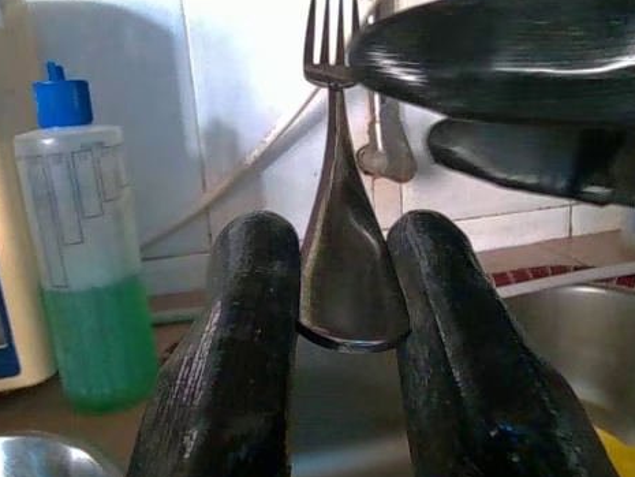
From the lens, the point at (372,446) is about 48 cm away.
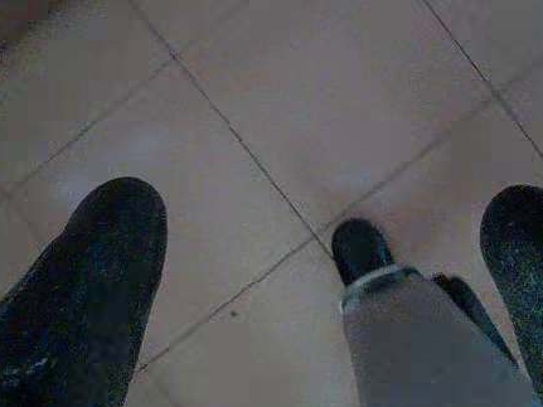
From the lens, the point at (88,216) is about 9 cm away.
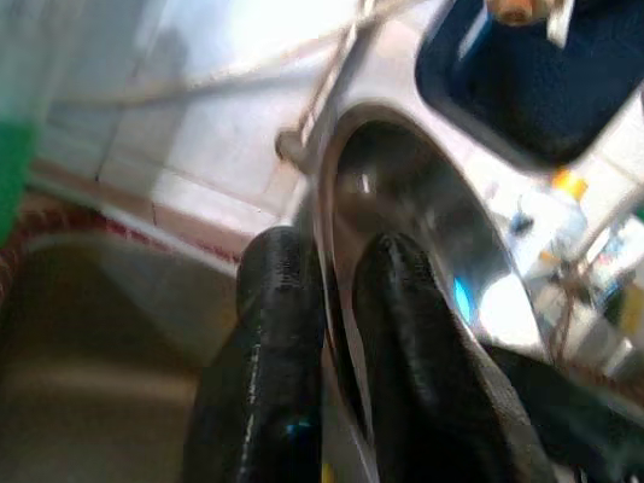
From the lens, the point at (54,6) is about 23 cm away.
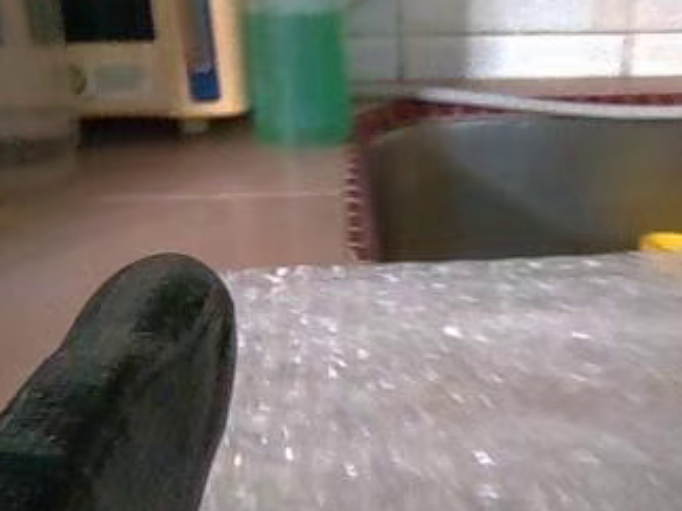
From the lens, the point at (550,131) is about 61 cm away.
